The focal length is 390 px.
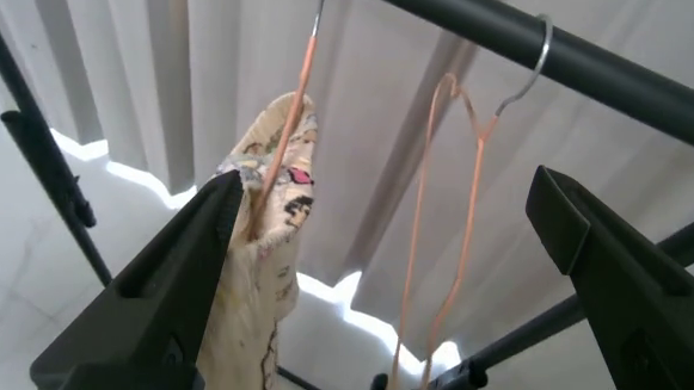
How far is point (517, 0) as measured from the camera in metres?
0.563

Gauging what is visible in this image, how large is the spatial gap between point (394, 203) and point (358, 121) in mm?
228

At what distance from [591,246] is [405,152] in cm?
69.0

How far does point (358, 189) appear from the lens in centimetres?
96.6

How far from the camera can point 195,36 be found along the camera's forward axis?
86.3cm

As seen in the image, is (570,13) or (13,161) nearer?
(570,13)

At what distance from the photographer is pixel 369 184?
94.0 centimetres

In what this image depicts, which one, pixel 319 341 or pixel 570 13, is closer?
pixel 570 13

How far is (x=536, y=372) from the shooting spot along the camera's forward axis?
97.7cm

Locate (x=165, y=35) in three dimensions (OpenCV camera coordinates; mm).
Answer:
(-426, -376, 892)

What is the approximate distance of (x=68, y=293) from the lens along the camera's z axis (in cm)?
105.1

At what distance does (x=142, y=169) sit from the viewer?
1296mm

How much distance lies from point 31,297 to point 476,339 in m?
1.206

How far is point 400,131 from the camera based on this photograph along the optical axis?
81.4cm

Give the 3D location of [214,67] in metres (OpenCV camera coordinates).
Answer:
(-0.316, -0.305, 0.909)

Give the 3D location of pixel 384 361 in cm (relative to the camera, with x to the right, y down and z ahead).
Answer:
(11.0, 49.1, 111.6)

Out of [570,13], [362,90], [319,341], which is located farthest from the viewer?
[319,341]

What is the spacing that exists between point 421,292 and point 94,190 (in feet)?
3.522

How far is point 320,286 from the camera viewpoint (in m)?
1.201

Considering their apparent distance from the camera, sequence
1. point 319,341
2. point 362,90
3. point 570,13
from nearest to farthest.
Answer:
point 570,13
point 362,90
point 319,341

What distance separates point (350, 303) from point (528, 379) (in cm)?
53.4

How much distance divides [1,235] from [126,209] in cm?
31.7

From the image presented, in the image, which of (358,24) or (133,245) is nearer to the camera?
(358,24)
